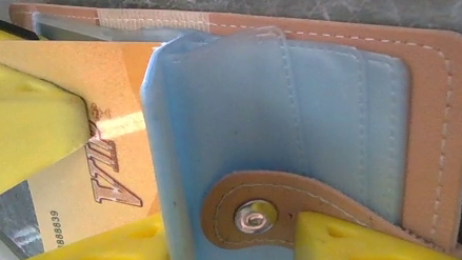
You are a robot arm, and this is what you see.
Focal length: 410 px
1. In a selfie-style mirrored version of this photo, is the gold card at (101,100) on the left side?
No
2. To slide the gold card at (101,100) away from the blue sleeve at (218,112), which way do I push it, left or right, from the camera's view?
Left
3. With the least rotation, the arm should get the card holder at (437,100) off the edge of the image. Should the camera yaw right or left?
Left
4. Is a rightward sweep from the image centre the one that risks meeting the card holder at (437,100)?
Yes
